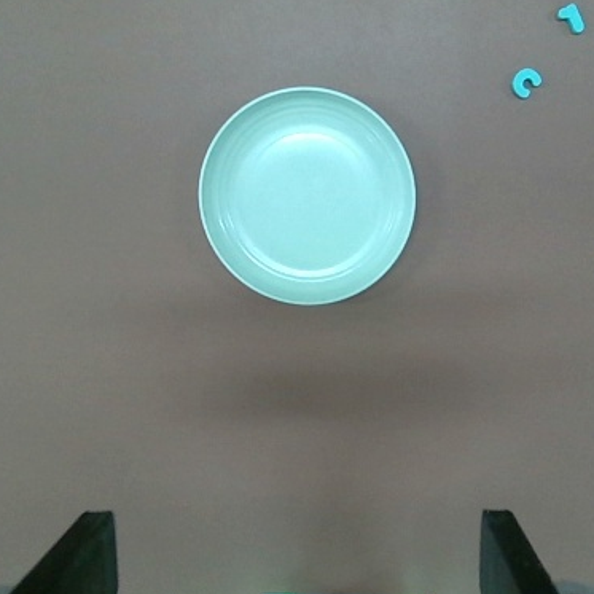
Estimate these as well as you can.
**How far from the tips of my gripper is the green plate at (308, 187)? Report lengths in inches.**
Close to 17.4in.

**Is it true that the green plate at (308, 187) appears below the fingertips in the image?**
No.

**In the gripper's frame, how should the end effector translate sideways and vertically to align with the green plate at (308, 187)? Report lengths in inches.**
Move 0.8in left and 4.8in up.

